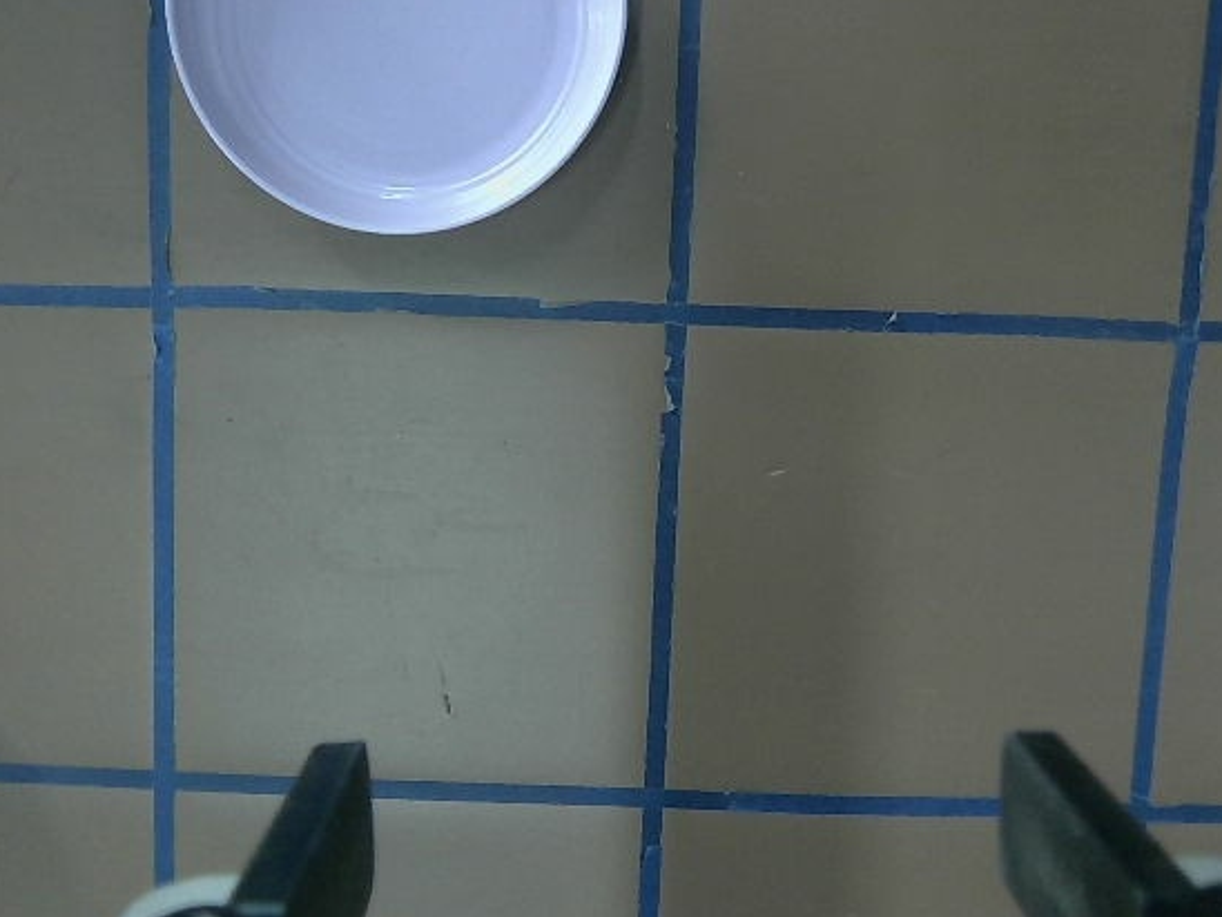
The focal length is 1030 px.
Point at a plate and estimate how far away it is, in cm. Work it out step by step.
Location: (398, 23)
Edge pixels: (172, 42), (621, 42)
Size in pixels = 621 - 172 = 449 px
True size ≈ 19.6 cm
Distance from the camera = focal length × true size / size in pixels = 1030 × 19.6 / 449 = 45.0 cm
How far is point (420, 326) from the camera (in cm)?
49.1
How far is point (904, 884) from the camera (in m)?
0.519
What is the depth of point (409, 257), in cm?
48.7
